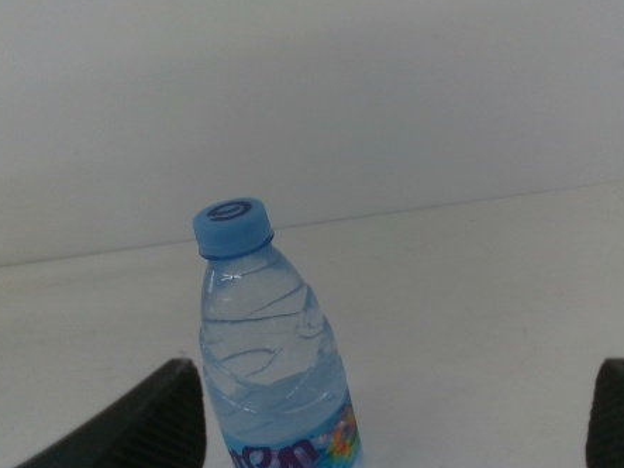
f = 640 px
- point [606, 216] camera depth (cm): 56.7
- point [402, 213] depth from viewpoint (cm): 65.0
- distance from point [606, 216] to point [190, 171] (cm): 41.1
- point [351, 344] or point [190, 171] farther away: point [190, 171]
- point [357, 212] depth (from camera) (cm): 67.4
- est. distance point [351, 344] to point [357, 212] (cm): 24.1
